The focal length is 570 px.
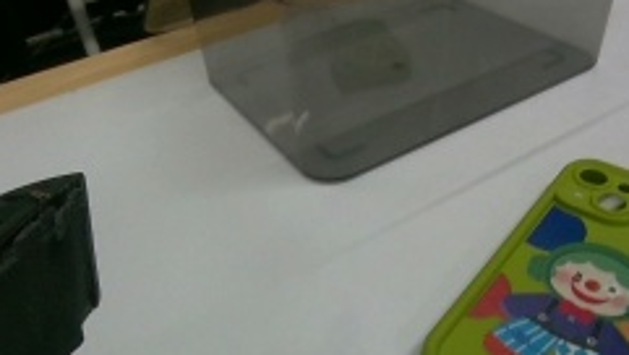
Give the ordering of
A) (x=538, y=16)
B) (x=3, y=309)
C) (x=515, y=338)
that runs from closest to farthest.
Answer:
(x=3, y=309), (x=515, y=338), (x=538, y=16)

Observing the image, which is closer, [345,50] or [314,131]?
[345,50]

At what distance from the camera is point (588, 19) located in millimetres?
338

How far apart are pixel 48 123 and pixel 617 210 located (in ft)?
1.106

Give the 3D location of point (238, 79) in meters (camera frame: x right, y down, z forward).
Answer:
(-0.045, -0.058, 0.336)

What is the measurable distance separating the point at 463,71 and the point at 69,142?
0.241m

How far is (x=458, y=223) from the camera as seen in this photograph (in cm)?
26.8

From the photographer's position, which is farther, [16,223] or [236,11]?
[236,11]

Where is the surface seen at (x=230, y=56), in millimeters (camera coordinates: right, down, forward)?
(-48, -71, 331)

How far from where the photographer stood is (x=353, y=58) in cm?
26.3

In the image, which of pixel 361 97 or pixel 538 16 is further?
pixel 538 16

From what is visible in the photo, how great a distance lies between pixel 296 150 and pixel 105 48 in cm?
157.7

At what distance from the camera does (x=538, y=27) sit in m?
0.316

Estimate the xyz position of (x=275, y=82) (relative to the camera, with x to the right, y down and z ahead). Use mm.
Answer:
(-20, -48, 286)

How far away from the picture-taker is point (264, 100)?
0.310 metres

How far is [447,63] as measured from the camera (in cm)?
29.3

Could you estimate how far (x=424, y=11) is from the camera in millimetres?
267

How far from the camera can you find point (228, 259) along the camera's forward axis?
26.4cm

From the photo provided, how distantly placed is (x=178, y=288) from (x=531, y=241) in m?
0.154

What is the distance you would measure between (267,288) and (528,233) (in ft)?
0.379

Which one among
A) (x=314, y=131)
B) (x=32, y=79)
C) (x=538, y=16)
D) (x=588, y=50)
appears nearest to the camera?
(x=314, y=131)

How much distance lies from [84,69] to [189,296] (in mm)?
281

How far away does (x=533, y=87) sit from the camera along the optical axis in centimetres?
34.3
